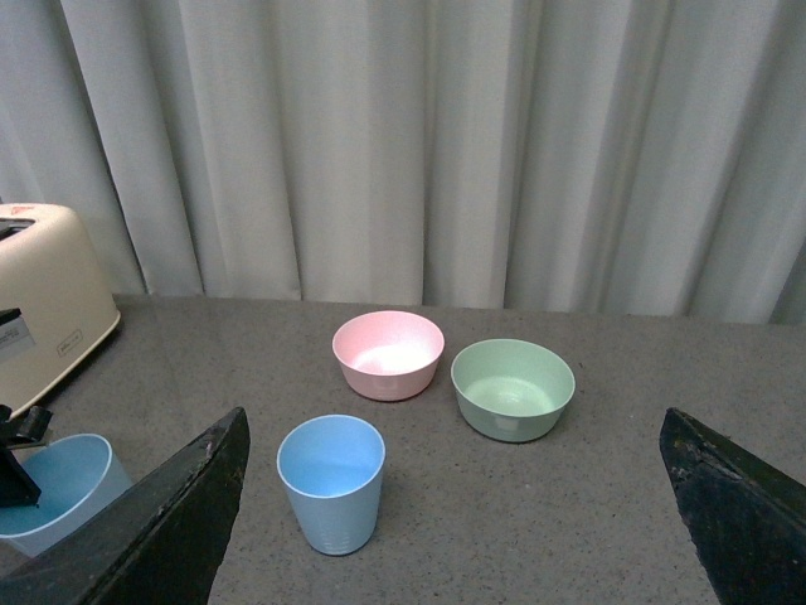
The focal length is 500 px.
Question: What's the lateral misalignment of the held cup located at 62,487 relative to the jaws in meters?
Answer: Left by 0.257 m

Question: I'm the arm. In my wrist camera, how far is the held cup located at 62,487 above or below where I'm pointing in meters?
Answer: Down by 0.224 m

Question: How far forward until the jaws are level with the held cup located at 62,487 in meters?
Answer: 0.171 m

